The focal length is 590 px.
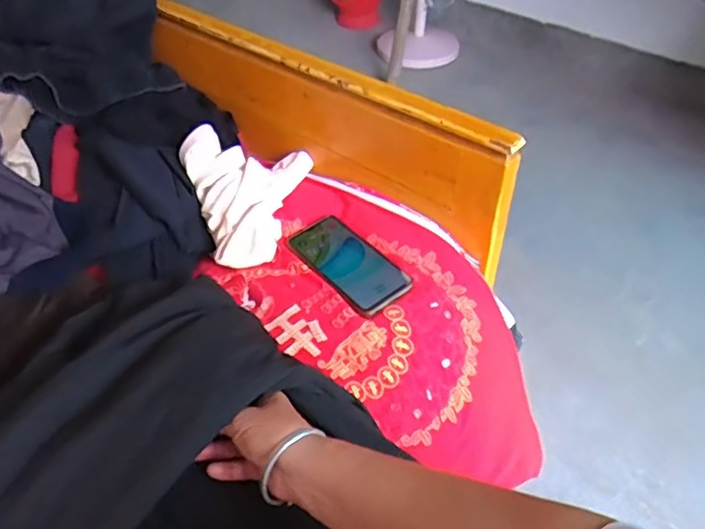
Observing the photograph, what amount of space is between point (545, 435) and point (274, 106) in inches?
30.48

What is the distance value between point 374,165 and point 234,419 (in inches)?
15.00

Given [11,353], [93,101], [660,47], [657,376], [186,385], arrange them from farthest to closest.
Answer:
[660,47] > [657,376] > [93,101] > [11,353] > [186,385]

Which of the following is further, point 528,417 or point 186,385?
point 528,417

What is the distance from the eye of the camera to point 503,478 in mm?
691

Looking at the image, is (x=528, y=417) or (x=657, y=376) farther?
(x=657, y=376)

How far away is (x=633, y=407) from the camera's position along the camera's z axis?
1.212m

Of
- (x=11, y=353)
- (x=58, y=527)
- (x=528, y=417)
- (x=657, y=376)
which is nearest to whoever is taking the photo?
(x=58, y=527)

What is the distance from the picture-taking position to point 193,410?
46.4cm

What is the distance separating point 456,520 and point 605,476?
0.844 metres

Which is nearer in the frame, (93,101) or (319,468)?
(319,468)

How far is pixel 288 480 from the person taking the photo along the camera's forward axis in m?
0.440

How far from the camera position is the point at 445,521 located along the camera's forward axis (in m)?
0.376

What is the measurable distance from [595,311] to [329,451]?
3.558 ft

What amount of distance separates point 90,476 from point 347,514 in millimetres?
194

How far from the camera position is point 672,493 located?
3.494 feet

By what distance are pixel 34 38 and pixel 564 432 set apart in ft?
3.587

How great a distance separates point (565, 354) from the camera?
4.039ft

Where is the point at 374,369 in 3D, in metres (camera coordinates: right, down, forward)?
(0.023, 0.108, 0.607)

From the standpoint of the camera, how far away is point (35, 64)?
799 mm

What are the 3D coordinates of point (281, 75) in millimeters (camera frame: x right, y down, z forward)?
(-92, -244, 760)

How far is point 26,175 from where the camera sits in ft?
2.390

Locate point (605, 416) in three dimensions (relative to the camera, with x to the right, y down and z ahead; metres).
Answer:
(0.504, 0.303, 1.171)
